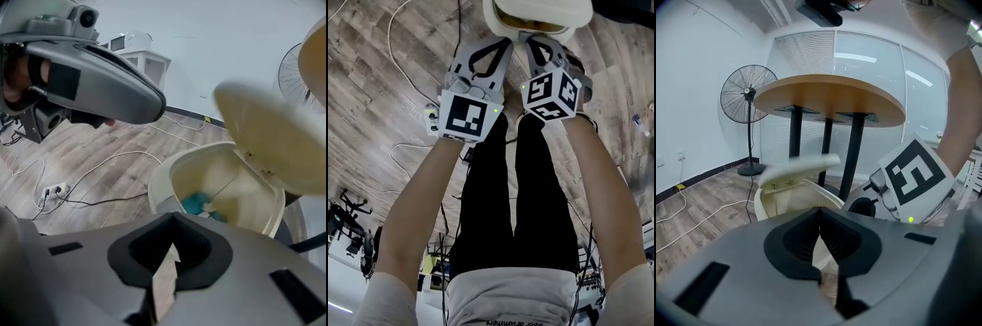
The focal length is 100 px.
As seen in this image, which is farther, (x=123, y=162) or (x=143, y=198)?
(x=123, y=162)

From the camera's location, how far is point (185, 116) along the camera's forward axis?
1.517m

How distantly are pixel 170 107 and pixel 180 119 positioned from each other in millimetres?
333

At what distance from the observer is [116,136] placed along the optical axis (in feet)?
3.224

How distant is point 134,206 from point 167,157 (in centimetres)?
44.1

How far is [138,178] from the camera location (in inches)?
25.62

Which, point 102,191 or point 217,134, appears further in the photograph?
point 217,134

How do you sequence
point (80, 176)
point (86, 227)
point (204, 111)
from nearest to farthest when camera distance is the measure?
point (86, 227)
point (80, 176)
point (204, 111)

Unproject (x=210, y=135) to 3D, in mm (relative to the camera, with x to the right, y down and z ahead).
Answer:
(576, -349, 1160)

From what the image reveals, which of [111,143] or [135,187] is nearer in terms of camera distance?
[135,187]

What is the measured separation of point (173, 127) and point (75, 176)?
1.067 meters

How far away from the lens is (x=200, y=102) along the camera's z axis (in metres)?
1.323

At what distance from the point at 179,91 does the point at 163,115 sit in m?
0.440

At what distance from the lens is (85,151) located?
0.804 metres

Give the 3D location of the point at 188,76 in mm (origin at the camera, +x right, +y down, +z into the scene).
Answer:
(340, -1205, 1148)

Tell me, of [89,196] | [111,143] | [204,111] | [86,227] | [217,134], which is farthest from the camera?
[204,111]

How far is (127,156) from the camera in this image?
786mm

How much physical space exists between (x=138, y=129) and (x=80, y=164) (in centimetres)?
66.4

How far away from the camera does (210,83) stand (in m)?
1.085

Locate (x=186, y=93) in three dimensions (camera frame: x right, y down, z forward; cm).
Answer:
(33.8, -102.4, 131.3)

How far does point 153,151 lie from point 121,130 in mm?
499

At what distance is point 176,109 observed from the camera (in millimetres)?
1523

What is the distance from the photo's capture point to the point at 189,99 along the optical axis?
1.354 m
